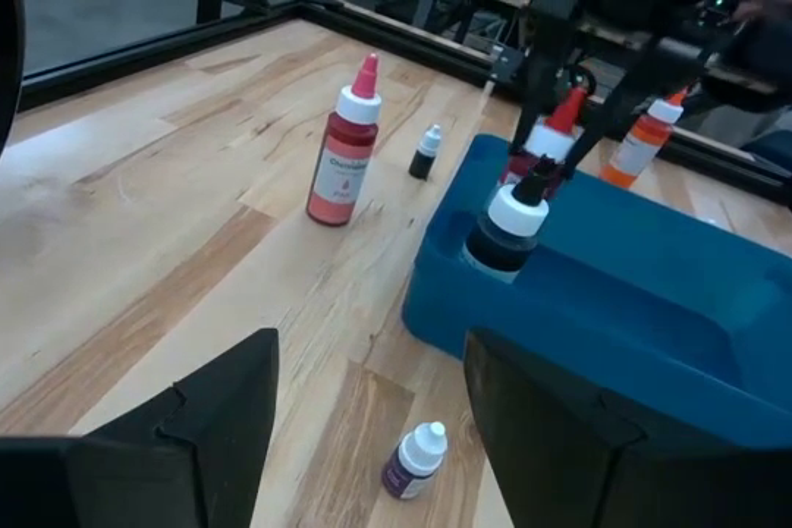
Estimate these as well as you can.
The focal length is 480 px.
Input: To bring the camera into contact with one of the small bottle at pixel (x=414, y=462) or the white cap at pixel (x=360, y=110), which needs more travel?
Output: the white cap
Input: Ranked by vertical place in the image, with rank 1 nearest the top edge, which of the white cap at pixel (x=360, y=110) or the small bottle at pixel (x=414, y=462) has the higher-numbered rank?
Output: the small bottle
